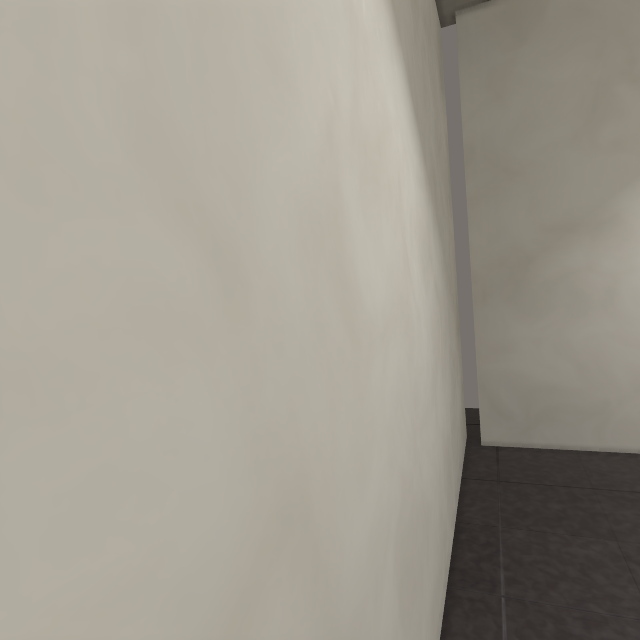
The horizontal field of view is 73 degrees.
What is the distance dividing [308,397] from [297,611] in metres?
0.233

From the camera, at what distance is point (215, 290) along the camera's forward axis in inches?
14.50

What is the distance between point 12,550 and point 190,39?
0.371 metres

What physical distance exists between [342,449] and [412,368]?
62.0 centimetres

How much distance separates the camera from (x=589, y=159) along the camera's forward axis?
2.497m

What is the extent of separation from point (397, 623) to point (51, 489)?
0.918 meters

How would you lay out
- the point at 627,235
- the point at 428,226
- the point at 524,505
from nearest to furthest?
the point at 428,226
the point at 524,505
the point at 627,235

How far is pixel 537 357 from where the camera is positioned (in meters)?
2.724

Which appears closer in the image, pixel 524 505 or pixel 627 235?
pixel 524 505

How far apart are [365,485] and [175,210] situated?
584 mm

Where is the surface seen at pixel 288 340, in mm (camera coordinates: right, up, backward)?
(-36, -23, -494)

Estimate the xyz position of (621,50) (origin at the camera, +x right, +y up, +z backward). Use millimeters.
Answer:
(1652, 1477, -2382)

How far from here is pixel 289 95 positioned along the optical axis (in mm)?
532

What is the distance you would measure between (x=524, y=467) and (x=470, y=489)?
16.98 inches

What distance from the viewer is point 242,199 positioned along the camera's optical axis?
1.367ft

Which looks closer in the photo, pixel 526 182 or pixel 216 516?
pixel 216 516

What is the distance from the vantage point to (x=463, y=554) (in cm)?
183.5

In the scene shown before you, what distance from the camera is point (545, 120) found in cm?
255.2

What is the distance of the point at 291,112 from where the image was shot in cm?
53.5

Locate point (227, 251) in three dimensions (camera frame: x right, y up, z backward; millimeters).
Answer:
(-83, 61, -388)

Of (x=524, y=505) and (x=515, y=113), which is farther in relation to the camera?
(x=515, y=113)

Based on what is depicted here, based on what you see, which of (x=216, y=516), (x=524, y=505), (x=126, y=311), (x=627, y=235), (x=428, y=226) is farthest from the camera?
(x=627, y=235)

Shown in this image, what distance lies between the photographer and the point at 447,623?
4.882 ft
